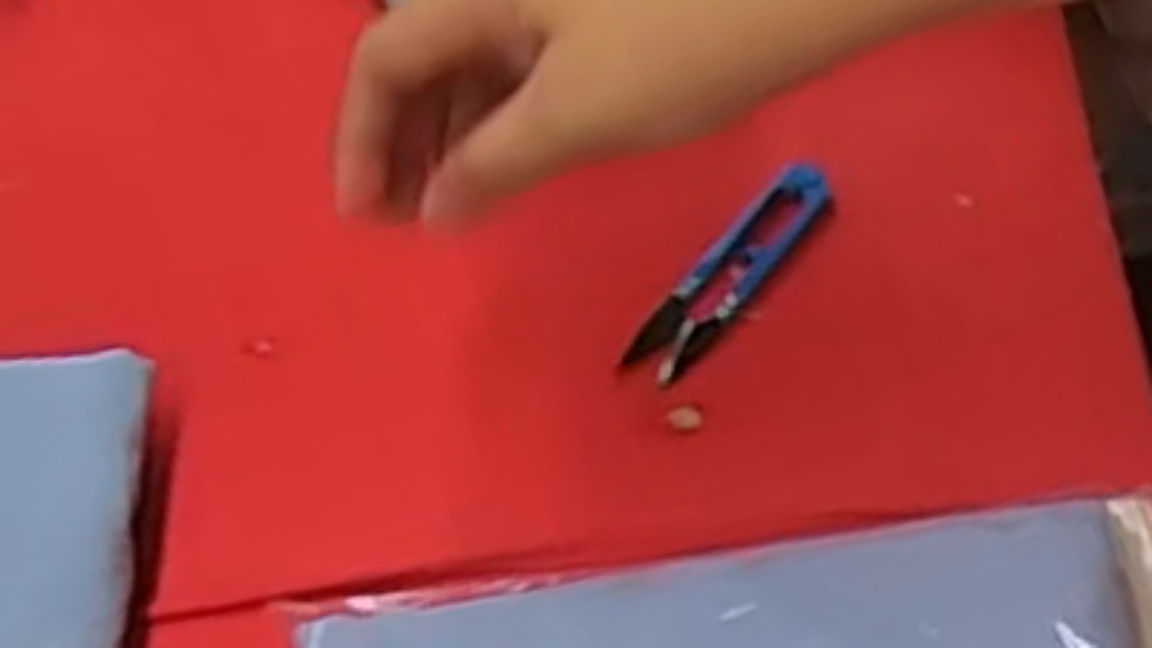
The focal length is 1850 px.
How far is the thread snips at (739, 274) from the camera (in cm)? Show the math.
Edge pixels: (821, 169), (626, 373)
Physical size ~ 9.7 cm
Apparent size = sqrt((821 - 626)**2 + (373 - 169)**2) = 282 px
Distance = focal length * physical size / apparent size = 1850 * 9.7 / 282 = 63.6 cm
